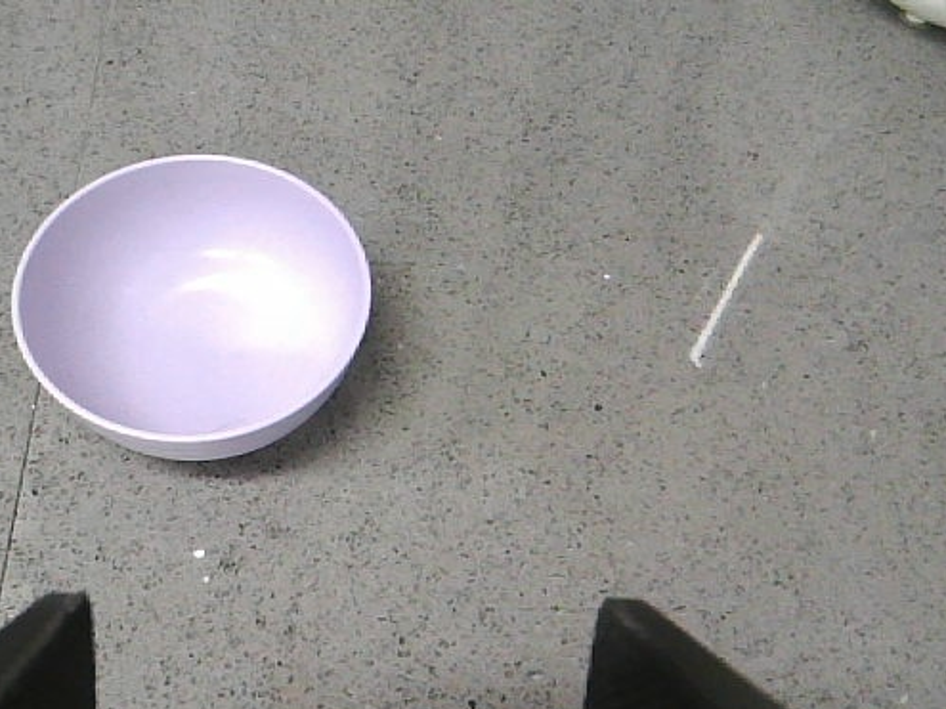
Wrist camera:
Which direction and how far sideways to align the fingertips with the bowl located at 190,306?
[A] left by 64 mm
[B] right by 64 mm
A

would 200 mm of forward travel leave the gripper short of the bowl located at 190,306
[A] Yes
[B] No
A

